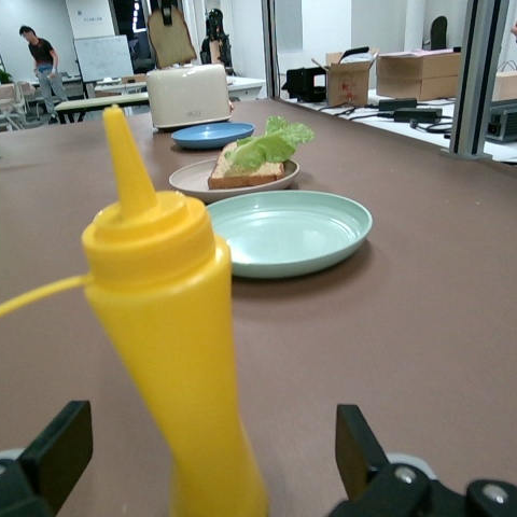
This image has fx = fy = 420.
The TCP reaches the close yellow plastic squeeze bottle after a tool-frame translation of 1.2 cm left, 5.8 cm up and 4.9 cm back.
